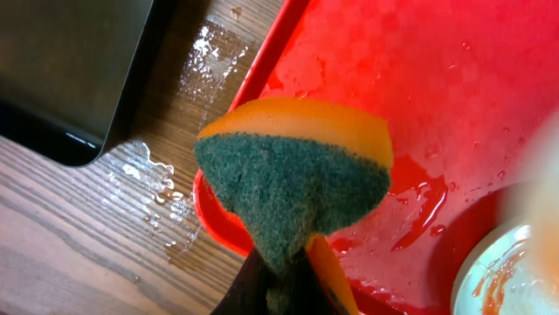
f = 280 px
Question: which of the point at (295,179) and the point at (220,77) does the camera see from farther away
Tell me briefly.
Answer: The point at (220,77) sits farther back.

Question: Looking at this photo, is the point at (504,38) farther from the camera than the point at (250,153)? Answer yes or no.
Answer: yes

Question: What depth would a depth sensor at the camera report for the point at (126,181)? Tell me briefly.
Answer: It's about 24.1 centimetres away.

Question: Could you estimate how far the point at (83,59) is from the camera? Tell me briefly.
Answer: Estimated at 21.6 centimetres.

Question: What is the depth value of the point at (534,288)? Tell me briefly.
Answer: 24.3 centimetres, roughly.

